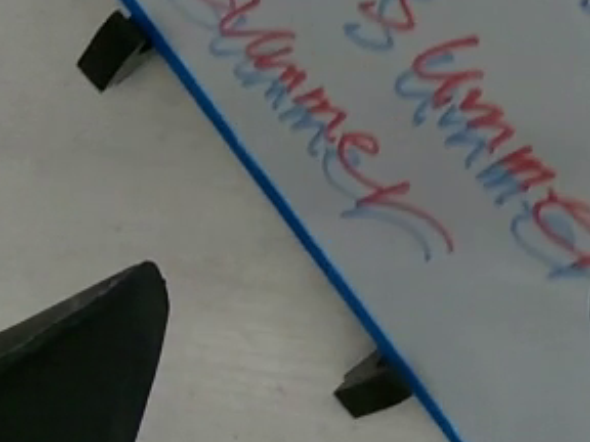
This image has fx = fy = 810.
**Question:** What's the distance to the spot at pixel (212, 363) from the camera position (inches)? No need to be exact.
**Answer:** 12 in

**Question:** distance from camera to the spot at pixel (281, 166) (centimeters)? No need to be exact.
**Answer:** 27 cm

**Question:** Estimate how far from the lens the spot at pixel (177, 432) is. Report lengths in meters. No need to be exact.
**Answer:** 0.32 m

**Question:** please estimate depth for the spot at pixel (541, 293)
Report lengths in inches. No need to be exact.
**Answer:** 9 in

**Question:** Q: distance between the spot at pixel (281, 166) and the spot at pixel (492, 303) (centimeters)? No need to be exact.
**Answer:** 8 cm

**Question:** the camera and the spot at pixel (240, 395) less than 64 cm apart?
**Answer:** Yep

